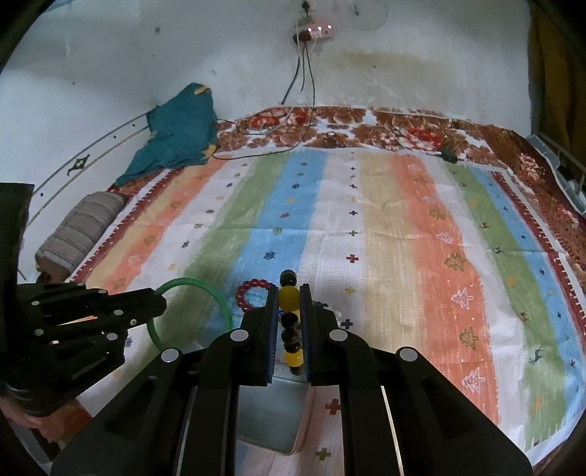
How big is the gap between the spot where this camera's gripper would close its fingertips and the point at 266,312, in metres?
0.038

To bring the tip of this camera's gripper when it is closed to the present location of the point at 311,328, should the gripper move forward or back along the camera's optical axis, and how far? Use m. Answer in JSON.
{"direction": "back", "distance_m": 0.048}

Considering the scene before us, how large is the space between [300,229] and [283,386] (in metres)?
0.283

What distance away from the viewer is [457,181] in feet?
1.646

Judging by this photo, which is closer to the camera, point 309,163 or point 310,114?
point 309,163

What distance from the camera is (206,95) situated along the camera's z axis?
35.89 inches

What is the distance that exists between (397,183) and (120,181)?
102.1 centimetres

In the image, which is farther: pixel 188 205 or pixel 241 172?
pixel 241 172

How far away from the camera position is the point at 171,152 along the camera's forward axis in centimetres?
77.7

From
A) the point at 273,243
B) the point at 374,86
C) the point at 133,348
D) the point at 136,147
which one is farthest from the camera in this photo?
the point at 136,147

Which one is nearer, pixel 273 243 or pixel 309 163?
pixel 273 243

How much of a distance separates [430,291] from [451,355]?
0.359ft

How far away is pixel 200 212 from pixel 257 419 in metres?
0.458

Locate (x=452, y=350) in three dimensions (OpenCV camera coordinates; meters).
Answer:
(0.214, 0.149, 0.218)

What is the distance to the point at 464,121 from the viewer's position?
2.270 feet

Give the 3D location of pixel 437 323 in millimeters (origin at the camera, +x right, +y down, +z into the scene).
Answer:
(204, 118, 254)

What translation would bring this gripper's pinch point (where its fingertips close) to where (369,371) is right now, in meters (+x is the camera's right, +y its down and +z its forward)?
(0.022, 0.003, -0.073)

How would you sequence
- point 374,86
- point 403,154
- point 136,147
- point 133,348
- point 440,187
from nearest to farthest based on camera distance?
1. point 133,348
2. point 440,187
3. point 403,154
4. point 374,86
5. point 136,147

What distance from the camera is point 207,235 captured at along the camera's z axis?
45.0 cm

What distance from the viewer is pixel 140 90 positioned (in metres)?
0.855

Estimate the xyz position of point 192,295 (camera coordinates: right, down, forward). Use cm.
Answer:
(-16.6, 9.3, 33.8)

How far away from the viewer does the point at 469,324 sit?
23.7cm

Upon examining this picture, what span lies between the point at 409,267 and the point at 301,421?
275 millimetres

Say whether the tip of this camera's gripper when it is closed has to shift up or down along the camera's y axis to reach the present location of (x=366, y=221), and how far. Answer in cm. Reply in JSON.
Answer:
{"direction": "up", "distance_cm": 7.1}

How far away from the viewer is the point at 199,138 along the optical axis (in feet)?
2.690

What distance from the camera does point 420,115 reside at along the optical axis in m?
0.753

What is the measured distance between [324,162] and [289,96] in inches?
20.15
